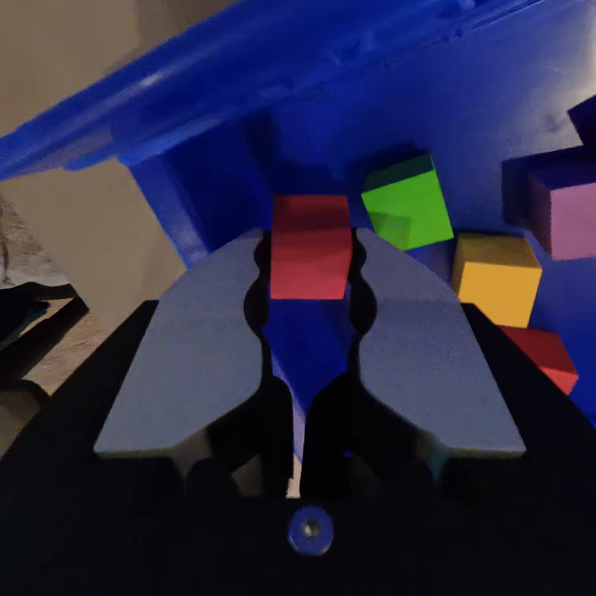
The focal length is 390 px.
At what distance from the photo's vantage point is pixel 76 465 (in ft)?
0.212

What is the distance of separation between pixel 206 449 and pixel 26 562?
0.025 m

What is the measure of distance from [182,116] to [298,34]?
0.037m

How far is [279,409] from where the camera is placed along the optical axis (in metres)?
0.098

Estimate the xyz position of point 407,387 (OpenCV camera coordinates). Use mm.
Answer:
(21, 16, 75)

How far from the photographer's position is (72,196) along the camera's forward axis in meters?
0.195

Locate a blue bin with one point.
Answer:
(400,4)

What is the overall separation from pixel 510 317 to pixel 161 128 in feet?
0.423

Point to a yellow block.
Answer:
(496, 277)

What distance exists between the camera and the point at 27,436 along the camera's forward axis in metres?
0.069

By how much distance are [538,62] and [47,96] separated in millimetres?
195

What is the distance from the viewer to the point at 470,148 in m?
0.135

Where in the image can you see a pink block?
[593, 207]

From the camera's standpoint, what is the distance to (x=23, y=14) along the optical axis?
0.151 meters

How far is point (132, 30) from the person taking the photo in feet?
0.471

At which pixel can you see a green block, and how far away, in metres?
(407,203), 0.128 metres

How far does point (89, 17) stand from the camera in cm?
14.5

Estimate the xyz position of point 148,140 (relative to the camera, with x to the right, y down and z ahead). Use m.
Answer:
(-0.039, -0.041, 0.099)
